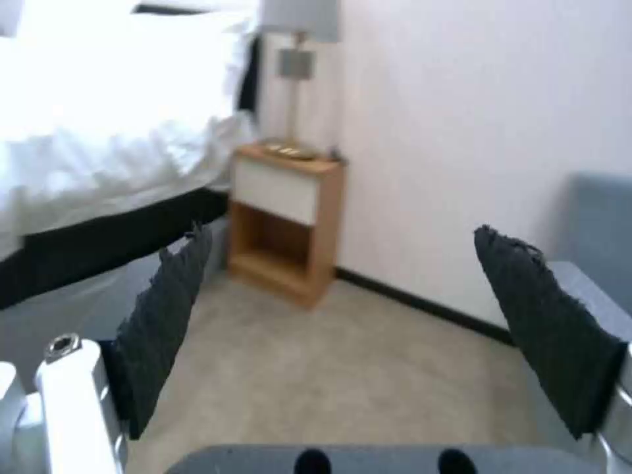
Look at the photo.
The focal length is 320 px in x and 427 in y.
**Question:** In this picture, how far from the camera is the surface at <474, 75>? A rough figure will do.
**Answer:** 47in

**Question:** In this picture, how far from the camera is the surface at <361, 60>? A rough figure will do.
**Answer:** 53in

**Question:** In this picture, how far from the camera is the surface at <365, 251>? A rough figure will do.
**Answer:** 59in

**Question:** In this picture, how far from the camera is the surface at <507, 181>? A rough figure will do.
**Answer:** 48in

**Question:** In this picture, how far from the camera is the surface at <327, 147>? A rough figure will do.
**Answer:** 58in

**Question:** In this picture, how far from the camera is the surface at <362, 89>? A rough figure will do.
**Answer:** 54in

